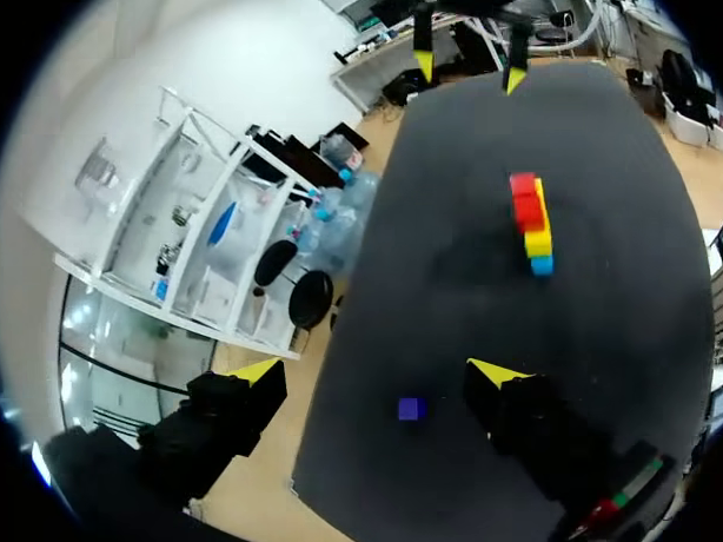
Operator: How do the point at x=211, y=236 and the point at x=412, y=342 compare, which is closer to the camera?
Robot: point at x=412, y=342
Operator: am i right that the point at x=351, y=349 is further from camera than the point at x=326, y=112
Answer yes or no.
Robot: No
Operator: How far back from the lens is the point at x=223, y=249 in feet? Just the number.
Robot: 4.3
